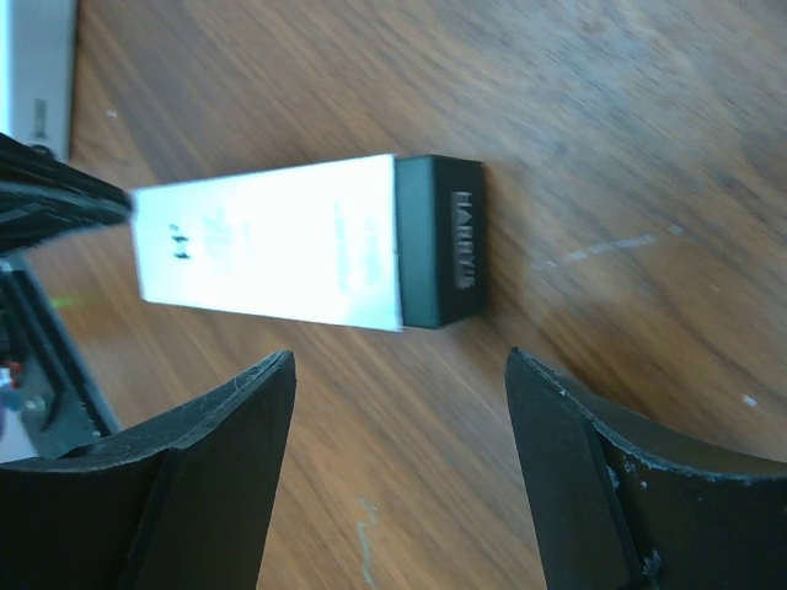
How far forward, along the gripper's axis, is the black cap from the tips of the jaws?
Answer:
Looks like 1.0 inches.
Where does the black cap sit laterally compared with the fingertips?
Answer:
0.5 inches right to line up with the black cap.
